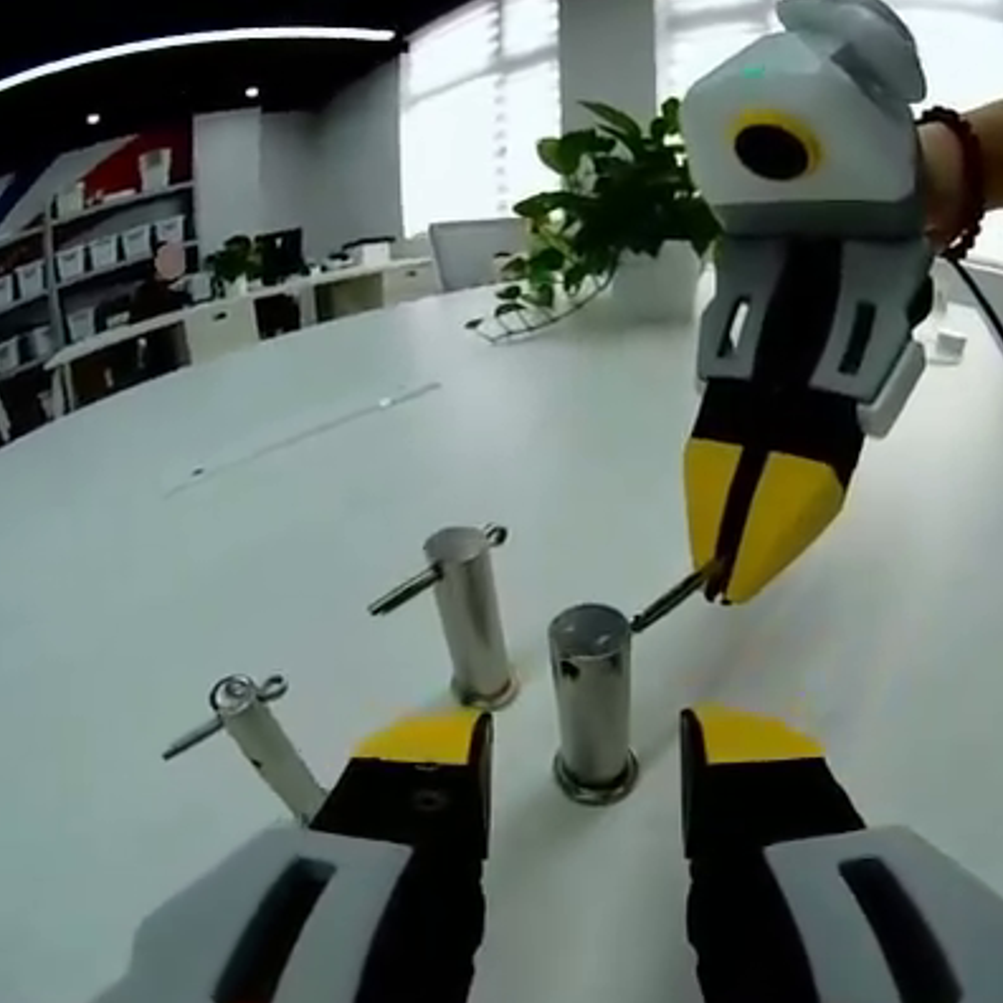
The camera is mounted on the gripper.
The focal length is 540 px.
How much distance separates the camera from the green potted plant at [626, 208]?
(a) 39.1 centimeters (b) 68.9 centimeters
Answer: b
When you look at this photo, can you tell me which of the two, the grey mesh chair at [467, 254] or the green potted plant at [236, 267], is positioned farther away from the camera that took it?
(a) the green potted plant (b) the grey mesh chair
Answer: a
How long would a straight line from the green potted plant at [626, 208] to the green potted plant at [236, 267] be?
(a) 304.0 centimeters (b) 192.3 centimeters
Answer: a
